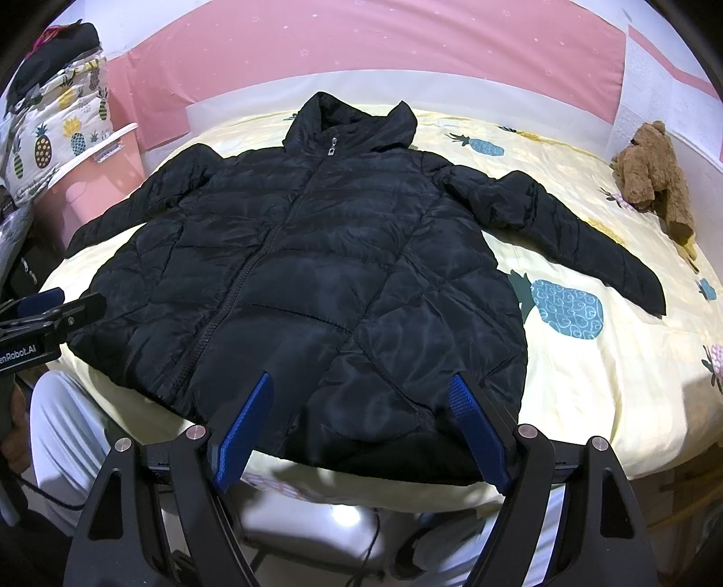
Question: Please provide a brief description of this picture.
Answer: A black puffer jacket is spread out on a bed with a pale yellow pineapple-print sheet, with gripper jaws in the foreground and a brown stuffed toy to the right.

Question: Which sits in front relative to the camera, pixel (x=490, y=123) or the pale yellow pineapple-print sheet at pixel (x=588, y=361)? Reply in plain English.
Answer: Between pixel (x=490, y=123) and the pale yellow pineapple-print sheet at pixel (x=588, y=361), the one that comes first in depth is the pale yellow pineapple-print sheet at pixel (x=588, y=361).

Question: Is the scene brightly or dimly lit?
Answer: Brightly lit.

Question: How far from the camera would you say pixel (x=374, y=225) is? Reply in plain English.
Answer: Along the camera's viewing axis, pixel (x=374, y=225) is 291 millimetres out.

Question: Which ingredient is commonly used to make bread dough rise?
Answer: Yeast.

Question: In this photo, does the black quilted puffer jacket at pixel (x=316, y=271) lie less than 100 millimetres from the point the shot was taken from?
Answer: No

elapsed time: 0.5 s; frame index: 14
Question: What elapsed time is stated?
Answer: The stated elapsed time is 0.5 s.

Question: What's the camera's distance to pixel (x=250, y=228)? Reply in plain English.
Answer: Pixel (x=250, y=228) lies at roughly 308 millimetres from the camera.

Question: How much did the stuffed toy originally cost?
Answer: The photo does not show the original price of the stuffed toy, so I cannot tell.

